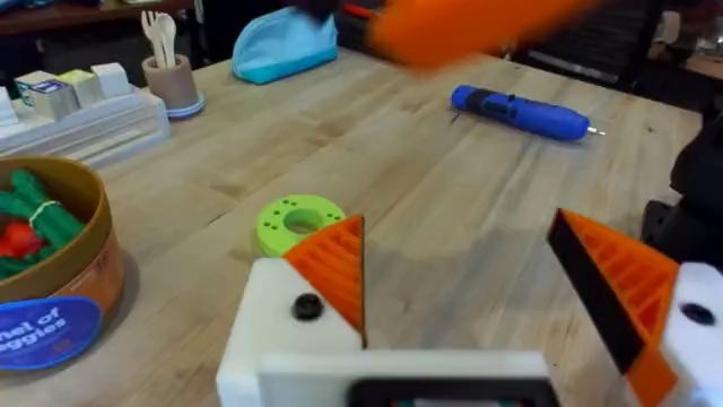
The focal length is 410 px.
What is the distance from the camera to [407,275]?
1.256 feet

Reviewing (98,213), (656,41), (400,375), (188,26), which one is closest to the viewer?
(400,375)

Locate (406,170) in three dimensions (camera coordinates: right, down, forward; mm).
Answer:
(60, -47, 519)

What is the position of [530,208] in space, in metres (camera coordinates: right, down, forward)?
(0.201, 0.001, 0.480)

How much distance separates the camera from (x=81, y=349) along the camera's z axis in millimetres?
292

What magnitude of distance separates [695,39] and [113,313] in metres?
1.868

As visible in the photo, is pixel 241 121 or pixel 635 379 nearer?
pixel 635 379

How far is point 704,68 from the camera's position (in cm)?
140.6

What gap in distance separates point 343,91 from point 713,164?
50.4cm

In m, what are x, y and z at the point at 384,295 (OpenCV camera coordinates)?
(0.023, 0.077, 0.361)

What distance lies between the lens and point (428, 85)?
2.429 feet

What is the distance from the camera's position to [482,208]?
472mm

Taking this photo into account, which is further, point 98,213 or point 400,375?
point 98,213

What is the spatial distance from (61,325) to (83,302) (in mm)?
17

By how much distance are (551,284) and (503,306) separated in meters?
0.064

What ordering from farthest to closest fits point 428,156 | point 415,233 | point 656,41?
point 656,41 > point 428,156 > point 415,233

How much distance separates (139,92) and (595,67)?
158.2 centimetres

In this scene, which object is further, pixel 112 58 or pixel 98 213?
pixel 112 58

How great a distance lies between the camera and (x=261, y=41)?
0.663 m

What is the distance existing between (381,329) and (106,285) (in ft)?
0.673

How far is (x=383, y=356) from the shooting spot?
12.2 cm

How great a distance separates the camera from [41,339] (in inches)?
10.18

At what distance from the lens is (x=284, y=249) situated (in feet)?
1.206
